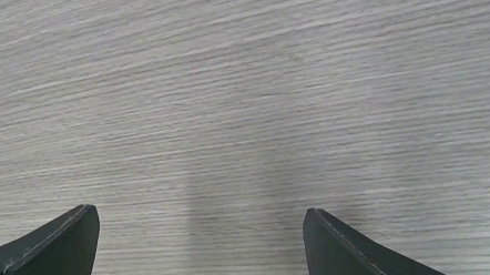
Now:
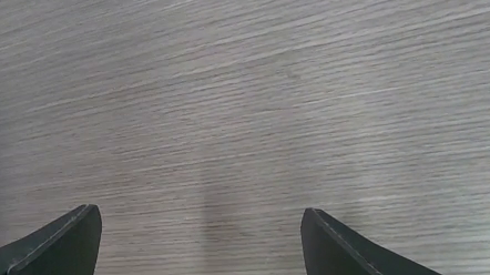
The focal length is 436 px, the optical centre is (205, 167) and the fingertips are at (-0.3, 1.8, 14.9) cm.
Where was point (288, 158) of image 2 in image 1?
[289, 146]
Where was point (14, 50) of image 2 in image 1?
out of view
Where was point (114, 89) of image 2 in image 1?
[104, 71]
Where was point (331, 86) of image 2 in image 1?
[336, 69]
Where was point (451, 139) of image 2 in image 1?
[465, 127]
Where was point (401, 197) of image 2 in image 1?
[410, 190]
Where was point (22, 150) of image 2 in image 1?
[7, 135]
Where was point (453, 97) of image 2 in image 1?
[468, 82]
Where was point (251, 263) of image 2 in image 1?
[249, 257]
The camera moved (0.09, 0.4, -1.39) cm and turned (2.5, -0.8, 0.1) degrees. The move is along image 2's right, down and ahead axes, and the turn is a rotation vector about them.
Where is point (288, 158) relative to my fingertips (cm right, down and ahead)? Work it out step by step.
In image 1: (289, 146)
Lens distortion: small
Corrected for the turn = (289, 146) rotated by (-2.5, 0.8, -0.1) degrees = (295, 165)
Disparity in x = 295 − 288 = 7 px, too small to triangulate
Estimated depth ≈ 22.4 cm
Right of the camera = (x − centre x) × depth / focal length = (288 − 205) × 22.4 / 436 = 4.3 cm
Down from the camera = (y − centre y) × depth / focal length = (158 − 167) × 22.4 / 436 = -0.5 cm
From the fingertips = (right, down, depth) − fingertips = (4.3, -0.5, 22.4) − (-0.3, 1.8, 14.9) = (4.6, -2.3, 7.5) cm
Between the fingers? no
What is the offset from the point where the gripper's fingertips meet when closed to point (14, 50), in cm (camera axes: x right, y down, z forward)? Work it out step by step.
In image 1: out of view, so can't triangulate
Estimated depth ≈ 30.8 cm
Right of the camera ≈ -13.6 cm
Down from the camera ≈ -8.4 cm
From the fingertips = (right, down, depth) − fingertips = (-13.6, -8.4, 30.8) − (-0.3, 1.8, 14.9) = (-13.3, -10.2, 15.9) cm
Between the fingers? no
